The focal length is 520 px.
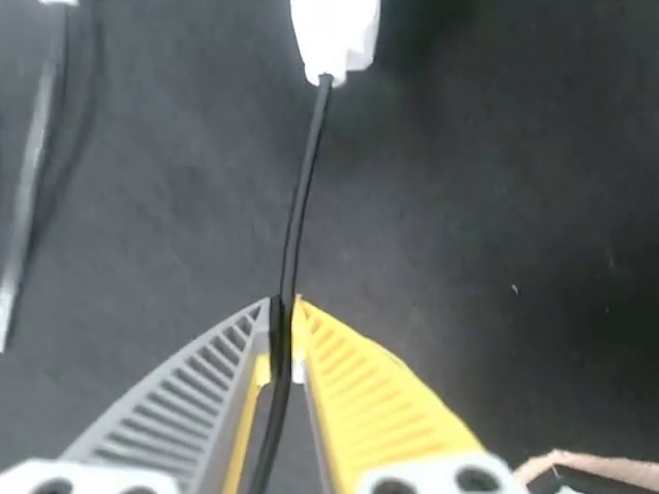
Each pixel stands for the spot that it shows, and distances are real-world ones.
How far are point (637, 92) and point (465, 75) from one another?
49 mm

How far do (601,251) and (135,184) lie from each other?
0.151 m

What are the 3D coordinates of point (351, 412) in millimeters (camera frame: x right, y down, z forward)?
(4, 29, 91)

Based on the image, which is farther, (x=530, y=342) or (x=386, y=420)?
(x=530, y=342)

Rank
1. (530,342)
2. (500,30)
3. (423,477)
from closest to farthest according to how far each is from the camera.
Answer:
(423,477), (500,30), (530,342)

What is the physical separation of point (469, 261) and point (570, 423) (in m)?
0.066

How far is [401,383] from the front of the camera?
0.321 feet

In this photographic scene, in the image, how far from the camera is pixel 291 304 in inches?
5.06

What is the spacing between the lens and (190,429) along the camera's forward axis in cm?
8.6

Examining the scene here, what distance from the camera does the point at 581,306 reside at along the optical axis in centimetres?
16.9

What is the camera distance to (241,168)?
168 millimetres

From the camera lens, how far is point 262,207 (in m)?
0.171

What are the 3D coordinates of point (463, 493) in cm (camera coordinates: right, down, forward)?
(1.8, 3.4, 7.3)

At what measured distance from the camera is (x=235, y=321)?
0.383 feet

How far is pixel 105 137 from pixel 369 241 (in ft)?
0.311

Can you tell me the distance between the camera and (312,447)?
19.3 centimetres

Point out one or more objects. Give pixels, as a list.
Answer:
- thin cord (299, 194)

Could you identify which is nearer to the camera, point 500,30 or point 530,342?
point 500,30
